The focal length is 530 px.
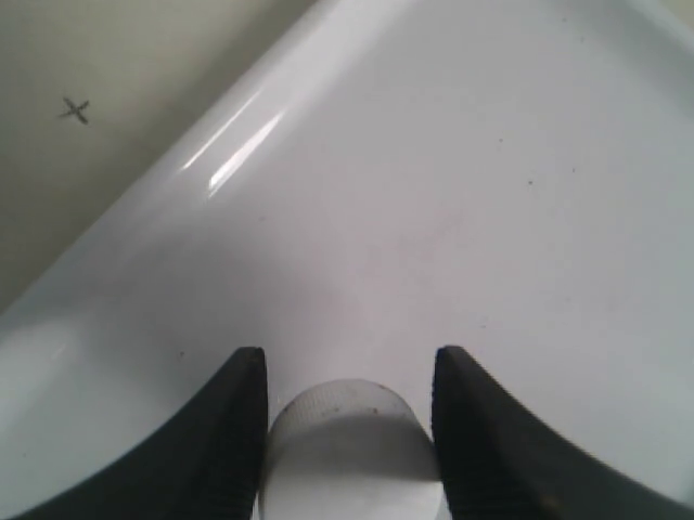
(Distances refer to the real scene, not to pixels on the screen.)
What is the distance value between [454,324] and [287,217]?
0.194ft

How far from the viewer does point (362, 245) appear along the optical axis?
0.526 feet

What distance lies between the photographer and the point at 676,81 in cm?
17.4

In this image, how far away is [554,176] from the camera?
0.550ft

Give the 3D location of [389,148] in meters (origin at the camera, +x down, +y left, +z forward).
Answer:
(-0.028, -0.014, 0.165)

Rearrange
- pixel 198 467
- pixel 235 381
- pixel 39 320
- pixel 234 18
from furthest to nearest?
pixel 234 18 > pixel 39 320 > pixel 235 381 > pixel 198 467

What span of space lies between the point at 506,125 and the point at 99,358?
0.456ft

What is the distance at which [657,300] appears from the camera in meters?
0.16

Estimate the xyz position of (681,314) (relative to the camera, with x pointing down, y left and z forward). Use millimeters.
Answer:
(23, -102, 164)

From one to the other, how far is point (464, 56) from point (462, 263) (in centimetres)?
6.6

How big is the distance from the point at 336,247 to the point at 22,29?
4.57 inches

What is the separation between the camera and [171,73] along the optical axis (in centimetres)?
16.5

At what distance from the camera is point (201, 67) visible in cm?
16.6

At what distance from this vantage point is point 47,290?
150 mm

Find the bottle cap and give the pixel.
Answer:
(348, 444)

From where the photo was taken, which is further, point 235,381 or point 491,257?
point 491,257

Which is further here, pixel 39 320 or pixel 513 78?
pixel 513 78

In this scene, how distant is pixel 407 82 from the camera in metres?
0.17
